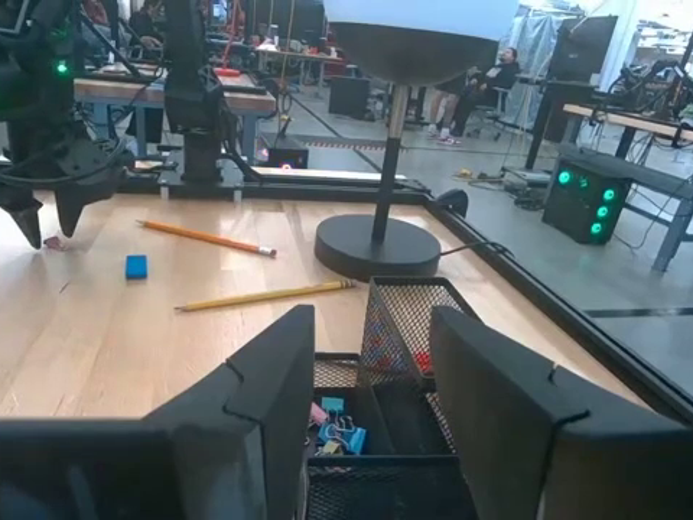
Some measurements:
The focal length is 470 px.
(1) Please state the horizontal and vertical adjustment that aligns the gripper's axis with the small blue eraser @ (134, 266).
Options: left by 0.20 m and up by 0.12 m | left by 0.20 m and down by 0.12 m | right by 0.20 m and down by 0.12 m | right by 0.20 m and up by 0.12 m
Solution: left by 0.20 m and down by 0.12 m
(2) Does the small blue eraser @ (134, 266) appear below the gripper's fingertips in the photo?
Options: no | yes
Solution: no
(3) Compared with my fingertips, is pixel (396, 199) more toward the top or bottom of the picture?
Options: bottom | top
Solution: top
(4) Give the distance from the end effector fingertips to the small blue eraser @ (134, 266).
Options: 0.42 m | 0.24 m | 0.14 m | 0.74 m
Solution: 0.42 m
